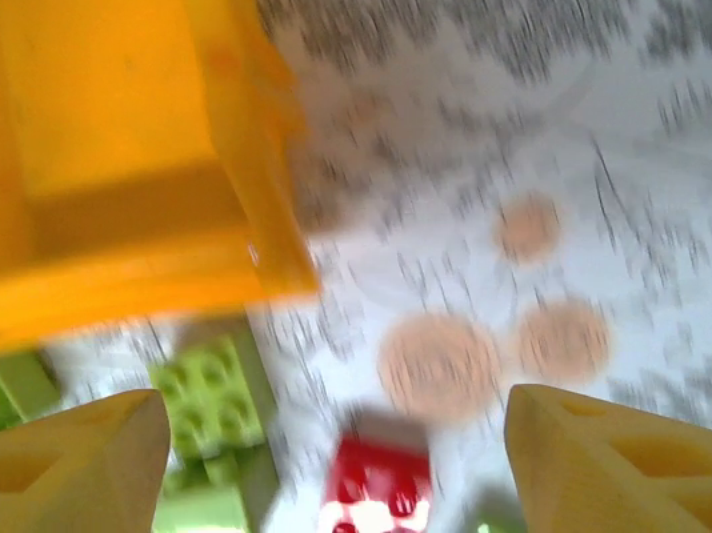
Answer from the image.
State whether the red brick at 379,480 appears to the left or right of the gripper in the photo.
right
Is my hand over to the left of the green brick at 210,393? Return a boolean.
false
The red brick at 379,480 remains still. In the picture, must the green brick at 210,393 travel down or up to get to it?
down
